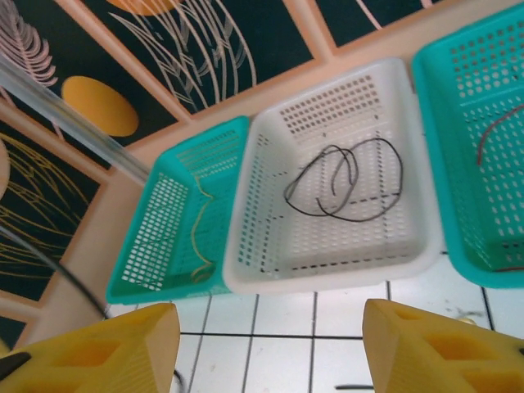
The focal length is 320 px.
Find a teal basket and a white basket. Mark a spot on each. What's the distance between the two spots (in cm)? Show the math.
Teal basket: at (470, 71), depth ≈ 44.9 cm
White basket: at (282, 250), depth ≈ 51.0 cm
Gap in the image plane ≈ 36.7 cm
Depth gap = 51.0 - 44.9 = 6.1 cm
Straight-line distance = sqrt(gap in the image plane^2 + depth gap^2) = sqrt(36.7^2 + 6.1^2) = 37.2 cm
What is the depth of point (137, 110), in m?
0.750
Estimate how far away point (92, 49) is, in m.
0.630
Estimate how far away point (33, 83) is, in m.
0.716
